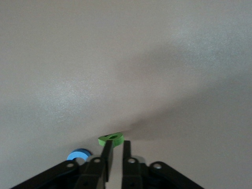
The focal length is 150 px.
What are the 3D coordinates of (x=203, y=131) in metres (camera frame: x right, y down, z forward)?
(0.095, 0.044, 0.189)

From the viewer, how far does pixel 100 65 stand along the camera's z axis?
18.6 cm

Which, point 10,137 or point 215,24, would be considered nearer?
point 215,24

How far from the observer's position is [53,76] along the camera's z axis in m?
0.191

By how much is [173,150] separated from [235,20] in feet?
0.560

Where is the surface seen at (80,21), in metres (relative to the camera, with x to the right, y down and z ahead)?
(-0.056, -0.089, 0.181)

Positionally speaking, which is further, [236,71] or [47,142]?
[47,142]

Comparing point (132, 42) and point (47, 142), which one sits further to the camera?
point (47, 142)

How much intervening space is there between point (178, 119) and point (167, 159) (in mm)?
54

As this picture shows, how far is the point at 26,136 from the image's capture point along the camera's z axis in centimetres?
20.3

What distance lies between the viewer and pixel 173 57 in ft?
0.593

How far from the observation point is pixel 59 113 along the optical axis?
0.645 ft

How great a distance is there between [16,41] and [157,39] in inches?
6.81

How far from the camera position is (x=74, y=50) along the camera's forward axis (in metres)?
0.186

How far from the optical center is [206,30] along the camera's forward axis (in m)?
0.175

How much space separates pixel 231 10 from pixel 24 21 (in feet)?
0.797

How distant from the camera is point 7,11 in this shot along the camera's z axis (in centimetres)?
18.4
